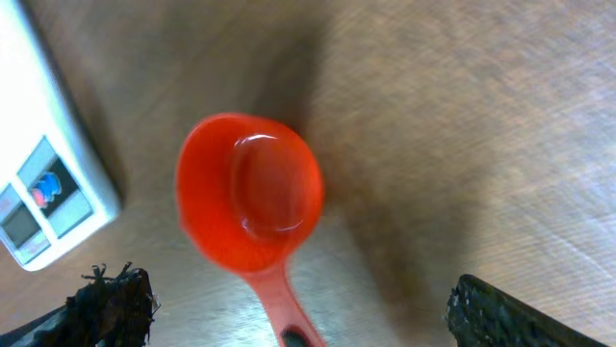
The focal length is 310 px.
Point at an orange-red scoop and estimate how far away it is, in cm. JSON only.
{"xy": [248, 183], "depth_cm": 13.4}
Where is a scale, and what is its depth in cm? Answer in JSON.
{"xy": [59, 197], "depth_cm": 20.3}
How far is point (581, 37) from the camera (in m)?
0.083
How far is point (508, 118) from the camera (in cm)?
9.5
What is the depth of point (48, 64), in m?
0.194
